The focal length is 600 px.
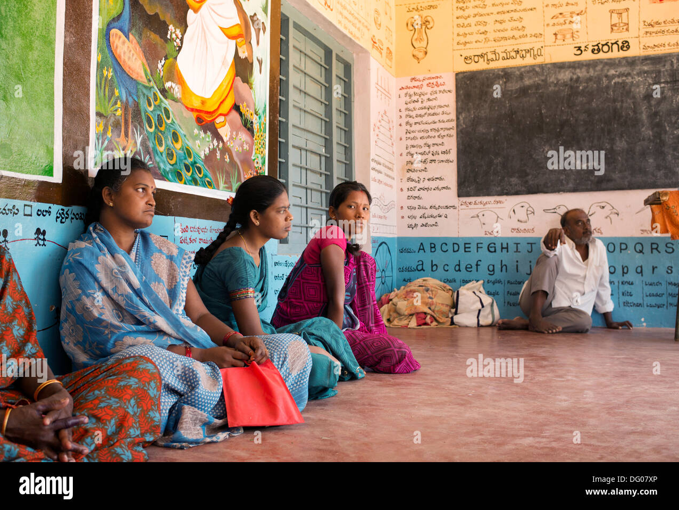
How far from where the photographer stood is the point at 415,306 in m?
6.00

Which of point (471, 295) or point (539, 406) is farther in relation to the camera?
point (471, 295)

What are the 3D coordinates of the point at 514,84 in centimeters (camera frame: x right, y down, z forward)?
(186, -181, 633)

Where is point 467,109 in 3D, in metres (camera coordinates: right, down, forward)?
(1.39, -1.58, 6.50)

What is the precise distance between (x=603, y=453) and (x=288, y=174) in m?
3.28

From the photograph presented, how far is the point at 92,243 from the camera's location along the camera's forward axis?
2228mm

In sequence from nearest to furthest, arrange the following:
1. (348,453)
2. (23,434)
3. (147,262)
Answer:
(23,434), (348,453), (147,262)

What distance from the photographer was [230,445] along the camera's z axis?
77.5 inches

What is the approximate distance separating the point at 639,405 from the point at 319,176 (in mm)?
3486

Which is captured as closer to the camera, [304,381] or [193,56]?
[304,381]

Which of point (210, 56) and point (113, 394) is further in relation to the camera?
point (210, 56)

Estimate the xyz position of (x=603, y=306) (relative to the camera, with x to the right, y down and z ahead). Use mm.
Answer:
(2560, 498, 5791)

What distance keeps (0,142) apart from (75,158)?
0.35 meters

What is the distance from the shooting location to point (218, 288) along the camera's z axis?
2700 millimetres

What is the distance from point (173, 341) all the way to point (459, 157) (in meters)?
4.87

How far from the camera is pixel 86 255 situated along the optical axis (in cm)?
218

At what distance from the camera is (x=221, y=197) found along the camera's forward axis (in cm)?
353

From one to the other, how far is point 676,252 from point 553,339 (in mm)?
1844

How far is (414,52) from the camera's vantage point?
671 centimetres

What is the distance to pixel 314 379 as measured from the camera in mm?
2623

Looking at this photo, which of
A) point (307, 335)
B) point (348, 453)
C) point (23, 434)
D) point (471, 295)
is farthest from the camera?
point (471, 295)

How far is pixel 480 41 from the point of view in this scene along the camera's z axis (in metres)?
6.48

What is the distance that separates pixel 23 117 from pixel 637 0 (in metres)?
5.93
